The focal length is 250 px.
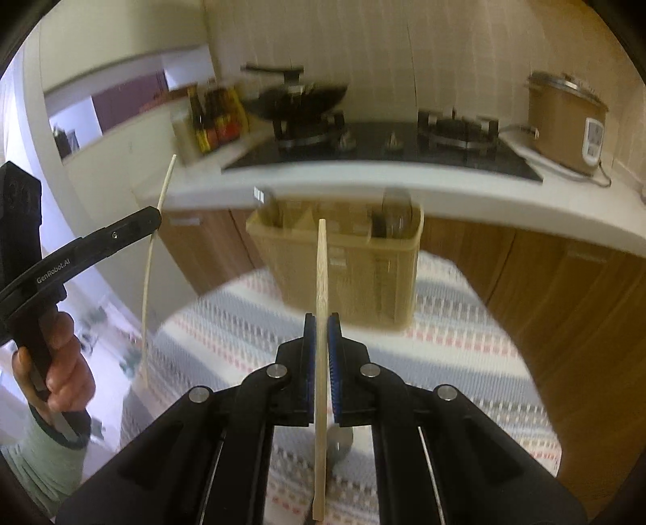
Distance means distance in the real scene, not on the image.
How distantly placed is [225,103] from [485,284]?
1042mm

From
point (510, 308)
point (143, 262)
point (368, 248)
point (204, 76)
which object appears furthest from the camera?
point (204, 76)

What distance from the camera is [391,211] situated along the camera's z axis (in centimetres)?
24.4

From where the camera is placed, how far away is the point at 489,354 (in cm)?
23.3

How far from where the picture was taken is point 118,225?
125 millimetres

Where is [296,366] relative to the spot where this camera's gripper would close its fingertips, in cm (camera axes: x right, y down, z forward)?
(-1.0, 0.0, -4.6)

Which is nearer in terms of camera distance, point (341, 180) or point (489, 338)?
point (489, 338)

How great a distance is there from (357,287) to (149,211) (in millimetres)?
207

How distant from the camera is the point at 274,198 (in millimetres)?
297

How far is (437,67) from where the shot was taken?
22.45 inches

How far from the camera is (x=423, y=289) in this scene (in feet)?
1.078

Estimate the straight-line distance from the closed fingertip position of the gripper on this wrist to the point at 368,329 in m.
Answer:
0.191

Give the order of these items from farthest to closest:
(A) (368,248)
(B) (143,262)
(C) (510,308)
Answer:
(B) (143,262) > (C) (510,308) > (A) (368,248)

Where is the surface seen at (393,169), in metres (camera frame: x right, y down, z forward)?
(0.123, -0.160, 0.393)

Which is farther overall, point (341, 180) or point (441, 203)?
point (341, 180)

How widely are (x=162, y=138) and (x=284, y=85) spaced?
482 mm

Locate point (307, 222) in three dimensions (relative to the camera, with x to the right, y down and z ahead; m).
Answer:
(-0.017, -0.049, 0.304)

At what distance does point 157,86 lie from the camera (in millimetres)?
872

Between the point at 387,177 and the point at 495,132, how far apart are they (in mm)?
407

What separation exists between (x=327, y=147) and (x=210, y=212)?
0.318m

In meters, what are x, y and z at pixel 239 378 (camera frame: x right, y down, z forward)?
(-0.106, 0.150, 0.285)

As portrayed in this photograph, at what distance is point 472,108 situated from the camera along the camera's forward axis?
622mm

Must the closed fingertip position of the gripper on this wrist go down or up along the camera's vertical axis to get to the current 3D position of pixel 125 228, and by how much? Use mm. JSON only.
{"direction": "up", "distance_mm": 59}

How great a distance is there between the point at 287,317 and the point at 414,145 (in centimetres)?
43.3

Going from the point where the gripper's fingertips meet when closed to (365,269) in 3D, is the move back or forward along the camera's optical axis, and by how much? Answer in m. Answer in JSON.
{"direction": "forward", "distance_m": 0.104}

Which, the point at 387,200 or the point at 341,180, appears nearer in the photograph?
the point at 387,200

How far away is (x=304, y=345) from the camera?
9.4cm
